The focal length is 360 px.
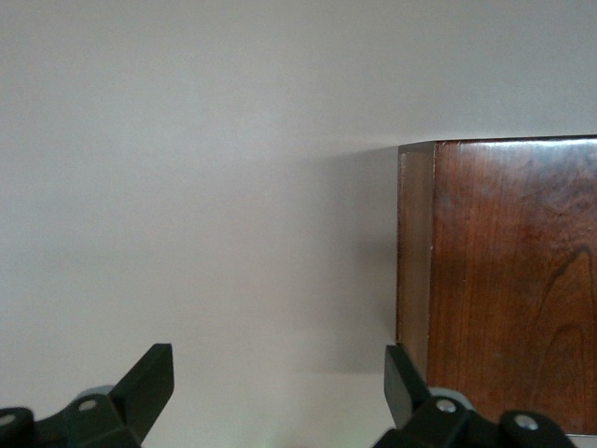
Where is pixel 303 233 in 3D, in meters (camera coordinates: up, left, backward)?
(-0.010, -0.004, -0.618)

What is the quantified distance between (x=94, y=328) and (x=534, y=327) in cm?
71.8

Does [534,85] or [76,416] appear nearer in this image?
[76,416]

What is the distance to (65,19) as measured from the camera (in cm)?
58.1

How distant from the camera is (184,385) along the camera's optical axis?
693 millimetres

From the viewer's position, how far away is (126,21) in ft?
1.884

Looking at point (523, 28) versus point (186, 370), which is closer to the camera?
point (523, 28)

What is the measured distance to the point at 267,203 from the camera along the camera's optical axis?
2.012 feet

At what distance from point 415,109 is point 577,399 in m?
0.433

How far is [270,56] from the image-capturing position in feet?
1.861

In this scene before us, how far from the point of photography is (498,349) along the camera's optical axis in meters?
0.408

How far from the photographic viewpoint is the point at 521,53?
536 millimetres

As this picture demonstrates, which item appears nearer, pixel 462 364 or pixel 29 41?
pixel 462 364

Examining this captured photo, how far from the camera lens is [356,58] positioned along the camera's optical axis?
55.7cm

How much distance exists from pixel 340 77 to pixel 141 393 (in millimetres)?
543

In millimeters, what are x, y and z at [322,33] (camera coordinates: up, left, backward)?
(300, -32, -554)

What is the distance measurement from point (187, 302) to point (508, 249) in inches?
20.58
